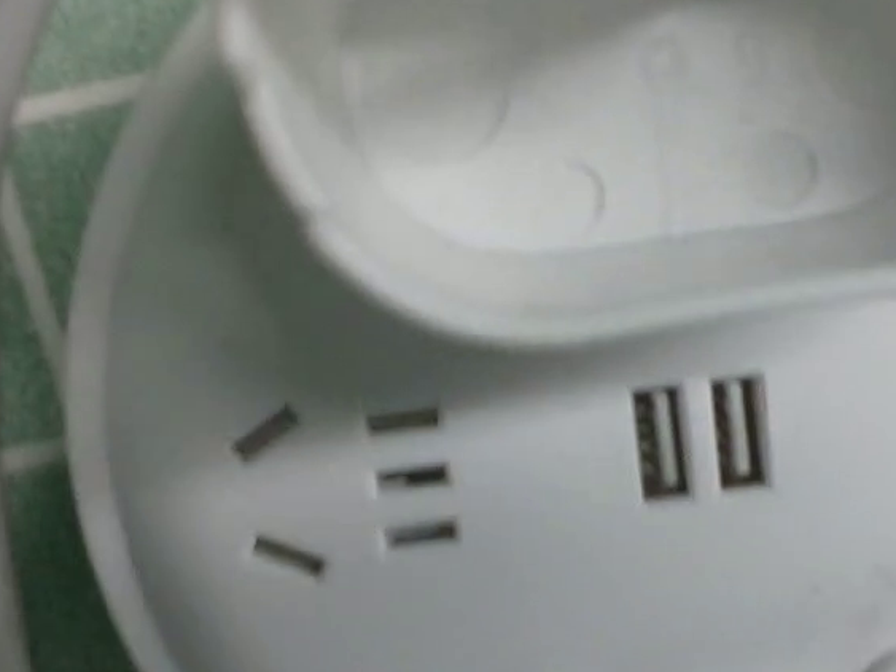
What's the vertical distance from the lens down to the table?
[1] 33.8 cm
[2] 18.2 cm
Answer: [2] 18.2 cm
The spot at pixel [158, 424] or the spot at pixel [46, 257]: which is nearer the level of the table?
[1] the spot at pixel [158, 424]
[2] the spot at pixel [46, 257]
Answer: [2] the spot at pixel [46, 257]
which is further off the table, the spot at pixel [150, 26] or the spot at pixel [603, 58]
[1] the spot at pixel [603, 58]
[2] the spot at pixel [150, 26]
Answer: [1] the spot at pixel [603, 58]
